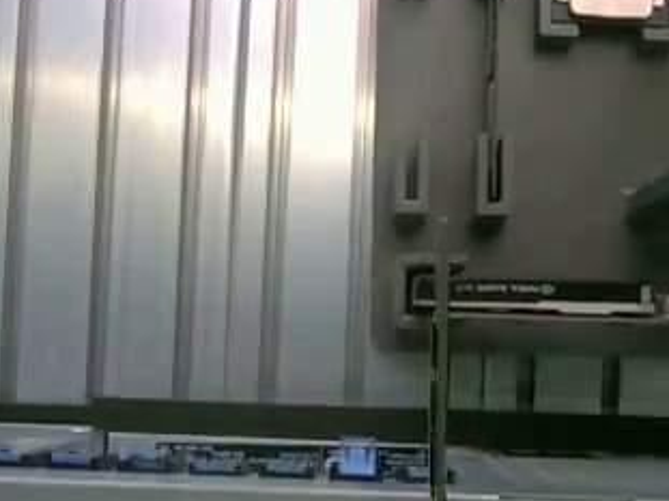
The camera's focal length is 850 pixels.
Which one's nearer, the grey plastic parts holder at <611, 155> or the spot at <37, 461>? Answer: spot at <37, 461>
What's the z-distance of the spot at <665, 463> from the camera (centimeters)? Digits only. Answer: 31.7
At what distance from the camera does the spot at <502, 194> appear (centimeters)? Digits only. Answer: 37.0
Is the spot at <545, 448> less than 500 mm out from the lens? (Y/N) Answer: Y
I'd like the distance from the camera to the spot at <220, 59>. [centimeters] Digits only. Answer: 41.2
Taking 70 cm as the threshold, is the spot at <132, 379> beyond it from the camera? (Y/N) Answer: N
